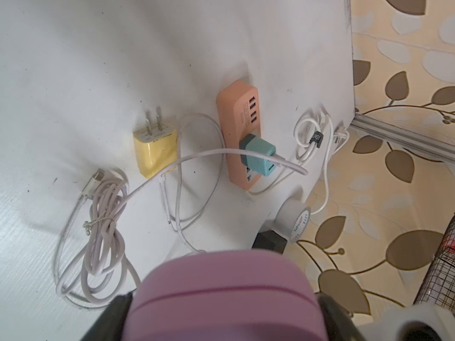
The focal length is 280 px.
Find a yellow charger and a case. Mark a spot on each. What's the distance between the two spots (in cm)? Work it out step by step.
Yellow charger: pixel (155, 152), depth: about 28.6 cm
Case: pixel (223, 319), depth: about 7.0 cm
Difference across the image: about 7.7 cm
Depth difference = 28.6 - 7.0 = 21.6 cm
Straight-line distance = sqrt(difference across the image^2 + depth difference^2) = sqrt(7.7^2 + 21.6^2) = 22.9 cm
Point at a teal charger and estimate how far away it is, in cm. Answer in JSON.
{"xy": [256, 166], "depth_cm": 38.1}
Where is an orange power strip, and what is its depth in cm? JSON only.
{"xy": [239, 134], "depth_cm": 37.7}
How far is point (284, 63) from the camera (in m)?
0.455
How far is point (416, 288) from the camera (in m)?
0.670
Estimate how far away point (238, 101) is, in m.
0.351
